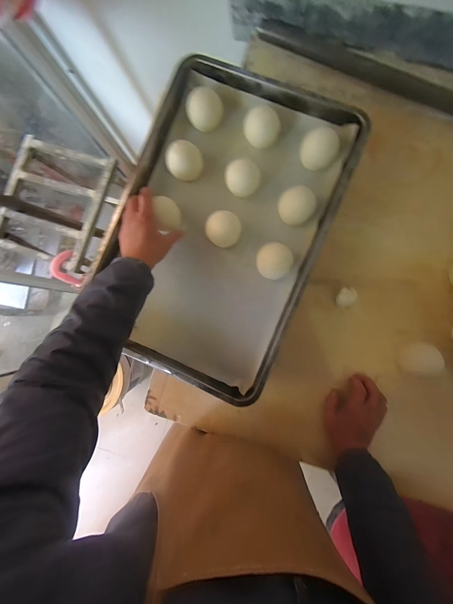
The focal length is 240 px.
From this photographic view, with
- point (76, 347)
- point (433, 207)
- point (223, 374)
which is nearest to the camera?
point (76, 347)

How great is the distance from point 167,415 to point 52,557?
1.286 ft

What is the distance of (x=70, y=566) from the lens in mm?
155

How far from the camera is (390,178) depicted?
54.1cm

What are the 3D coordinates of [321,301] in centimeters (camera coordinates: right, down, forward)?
(20.4, 0.0, 51.7)

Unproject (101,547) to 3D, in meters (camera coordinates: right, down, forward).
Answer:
(-0.092, 0.181, 0.177)

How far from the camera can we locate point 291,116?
51.3 cm

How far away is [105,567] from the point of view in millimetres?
167

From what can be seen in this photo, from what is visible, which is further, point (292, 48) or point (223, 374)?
point (292, 48)

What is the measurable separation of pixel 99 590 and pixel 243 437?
39.1cm

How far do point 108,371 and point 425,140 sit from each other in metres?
0.782

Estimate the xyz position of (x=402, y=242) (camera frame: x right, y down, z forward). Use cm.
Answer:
(38.9, -13.1, 53.1)

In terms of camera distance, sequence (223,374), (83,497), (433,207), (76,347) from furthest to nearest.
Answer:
(83,497), (433,207), (223,374), (76,347)

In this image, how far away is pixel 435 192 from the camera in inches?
21.29

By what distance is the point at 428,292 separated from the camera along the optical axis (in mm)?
515

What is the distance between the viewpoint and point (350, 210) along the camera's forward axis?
54.5 centimetres

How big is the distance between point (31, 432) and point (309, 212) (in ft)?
1.648

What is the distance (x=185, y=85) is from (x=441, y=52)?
576 millimetres

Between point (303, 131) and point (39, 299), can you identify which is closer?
point (303, 131)

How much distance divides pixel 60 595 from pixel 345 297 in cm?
52.4

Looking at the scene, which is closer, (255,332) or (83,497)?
(255,332)

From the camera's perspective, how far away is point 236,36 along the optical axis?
58.9cm

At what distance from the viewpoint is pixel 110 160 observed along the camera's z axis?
2.014 feet
